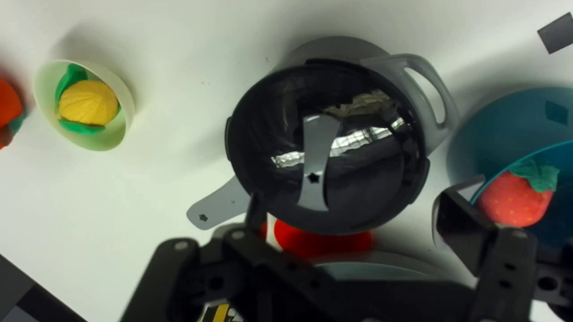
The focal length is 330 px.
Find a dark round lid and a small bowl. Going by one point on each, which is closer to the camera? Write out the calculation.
Dark round lid: pixel (371, 179), depth ~ 17.9 cm
Small bowl: pixel (127, 105), depth ~ 27.1 cm
Depths: 17.9 < 27.1
Closer to the camera: dark round lid
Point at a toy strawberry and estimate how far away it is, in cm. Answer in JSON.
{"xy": [515, 197], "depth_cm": 21.3}
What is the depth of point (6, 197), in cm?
42.2
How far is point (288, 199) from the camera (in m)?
0.20
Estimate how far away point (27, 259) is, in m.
0.50
